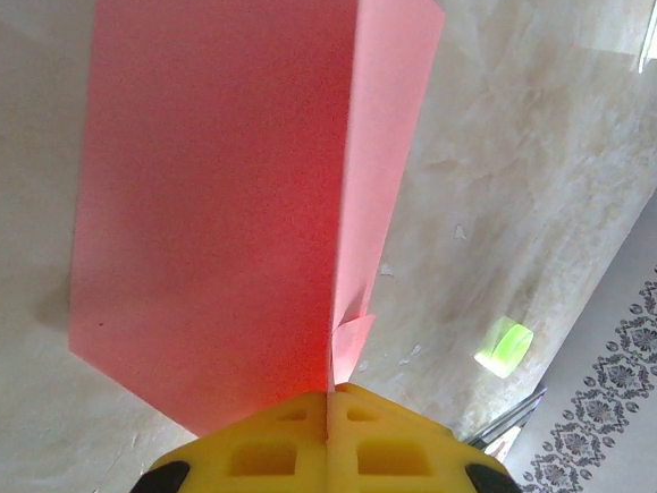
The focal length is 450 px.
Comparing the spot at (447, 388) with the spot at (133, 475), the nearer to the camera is the spot at (133, 475).
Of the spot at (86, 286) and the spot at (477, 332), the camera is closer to the spot at (86, 286).
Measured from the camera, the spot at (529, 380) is 21 in away.
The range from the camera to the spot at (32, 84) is 3 in.
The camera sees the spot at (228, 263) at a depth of 4 in.
